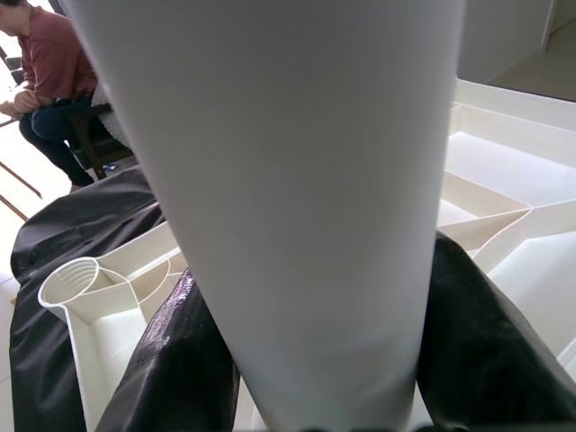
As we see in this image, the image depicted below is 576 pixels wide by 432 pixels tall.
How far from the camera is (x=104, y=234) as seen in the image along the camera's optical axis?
1.403ft

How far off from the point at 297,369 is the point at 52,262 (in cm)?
43.2

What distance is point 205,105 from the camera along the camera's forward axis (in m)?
0.045

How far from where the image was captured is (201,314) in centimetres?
6.3

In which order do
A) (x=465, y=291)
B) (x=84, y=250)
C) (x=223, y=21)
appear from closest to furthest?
(x=223, y=21), (x=465, y=291), (x=84, y=250)

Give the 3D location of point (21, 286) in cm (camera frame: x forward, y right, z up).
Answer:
(38.0, -27.8, -7.8)

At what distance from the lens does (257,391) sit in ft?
0.218

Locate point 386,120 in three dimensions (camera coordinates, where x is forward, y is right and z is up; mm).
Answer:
(46, 12, 11)

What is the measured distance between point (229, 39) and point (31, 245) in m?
0.489

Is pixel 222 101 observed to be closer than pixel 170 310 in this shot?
Yes

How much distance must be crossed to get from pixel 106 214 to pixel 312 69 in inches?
19.06

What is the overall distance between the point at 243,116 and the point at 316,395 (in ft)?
0.149

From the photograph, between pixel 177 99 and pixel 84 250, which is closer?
pixel 177 99

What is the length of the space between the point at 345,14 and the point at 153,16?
0.83 inches

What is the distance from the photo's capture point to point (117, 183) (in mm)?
509

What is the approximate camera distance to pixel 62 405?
263mm

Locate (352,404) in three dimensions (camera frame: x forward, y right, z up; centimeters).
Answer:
(6.1, 1.1, -3.2)

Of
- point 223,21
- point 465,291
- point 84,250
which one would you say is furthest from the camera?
point 84,250

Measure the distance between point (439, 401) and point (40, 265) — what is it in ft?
1.515

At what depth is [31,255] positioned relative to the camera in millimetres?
419

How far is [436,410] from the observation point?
0.062 meters

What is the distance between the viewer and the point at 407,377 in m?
0.063

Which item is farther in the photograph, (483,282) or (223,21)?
(483,282)
